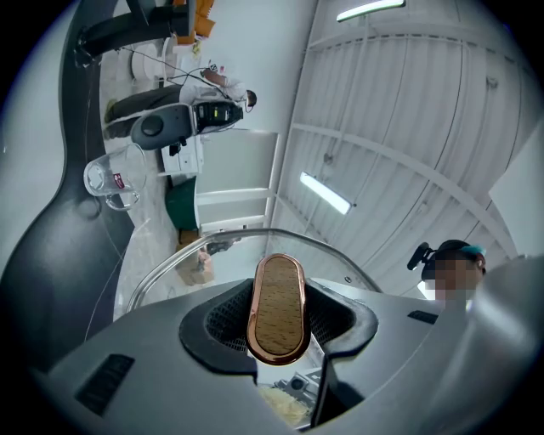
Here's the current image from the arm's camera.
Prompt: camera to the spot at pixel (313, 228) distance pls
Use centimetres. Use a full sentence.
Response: The camera is separated from the spot at pixel (313, 228) by 281.4 centimetres.

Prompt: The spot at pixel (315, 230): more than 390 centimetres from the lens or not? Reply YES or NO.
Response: NO

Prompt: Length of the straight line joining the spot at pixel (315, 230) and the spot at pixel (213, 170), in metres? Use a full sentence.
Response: The spot at pixel (213, 170) lies at a distance from the spot at pixel (315, 230) of about 2.720 metres.

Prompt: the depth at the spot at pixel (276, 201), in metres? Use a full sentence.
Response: Along the camera's viewing axis, the spot at pixel (276, 201) is 3.855 metres out.

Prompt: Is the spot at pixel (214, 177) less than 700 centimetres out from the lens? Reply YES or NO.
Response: YES

